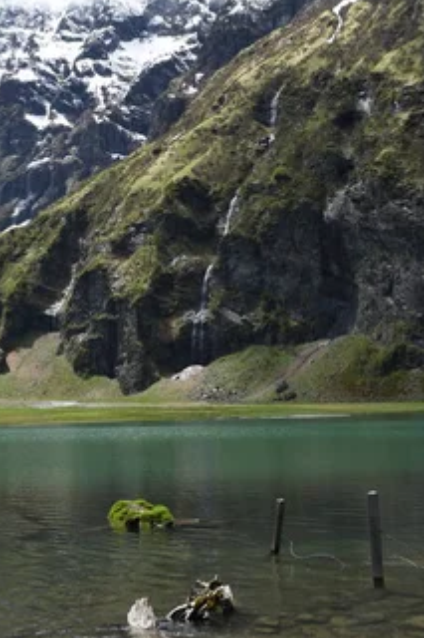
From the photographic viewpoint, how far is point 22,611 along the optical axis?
1423 inches

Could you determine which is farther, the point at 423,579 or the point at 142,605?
the point at 423,579

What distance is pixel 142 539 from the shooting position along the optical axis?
53150mm

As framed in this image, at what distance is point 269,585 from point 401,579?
546 centimetres

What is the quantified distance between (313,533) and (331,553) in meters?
5.86

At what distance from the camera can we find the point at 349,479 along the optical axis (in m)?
77.8

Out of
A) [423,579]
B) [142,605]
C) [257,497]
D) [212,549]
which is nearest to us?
[142,605]

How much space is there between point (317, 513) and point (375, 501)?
2039 cm

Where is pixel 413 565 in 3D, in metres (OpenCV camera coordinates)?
(8.83, 10.84, 43.80)

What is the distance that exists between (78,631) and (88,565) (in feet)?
42.2

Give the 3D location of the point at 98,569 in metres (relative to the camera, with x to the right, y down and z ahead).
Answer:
(-5.25, 11.48, 44.75)

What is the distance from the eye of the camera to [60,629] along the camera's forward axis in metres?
33.2

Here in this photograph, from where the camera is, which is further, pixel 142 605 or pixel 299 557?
pixel 299 557

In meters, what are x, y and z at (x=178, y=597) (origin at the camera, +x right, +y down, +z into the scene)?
(-1.39, 11.06, 39.07)

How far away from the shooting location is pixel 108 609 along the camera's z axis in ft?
120

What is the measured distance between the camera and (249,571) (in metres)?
43.6

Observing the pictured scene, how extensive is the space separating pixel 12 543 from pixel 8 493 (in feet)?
80.1

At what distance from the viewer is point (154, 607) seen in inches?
1462

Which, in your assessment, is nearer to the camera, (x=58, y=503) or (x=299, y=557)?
(x=299, y=557)

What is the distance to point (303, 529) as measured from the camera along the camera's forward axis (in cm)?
5469

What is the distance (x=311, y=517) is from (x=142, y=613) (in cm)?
2692

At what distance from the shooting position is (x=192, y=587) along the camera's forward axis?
1600 inches

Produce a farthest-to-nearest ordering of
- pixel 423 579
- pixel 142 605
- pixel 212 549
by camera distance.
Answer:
pixel 212 549, pixel 423 579, pixel 142 605
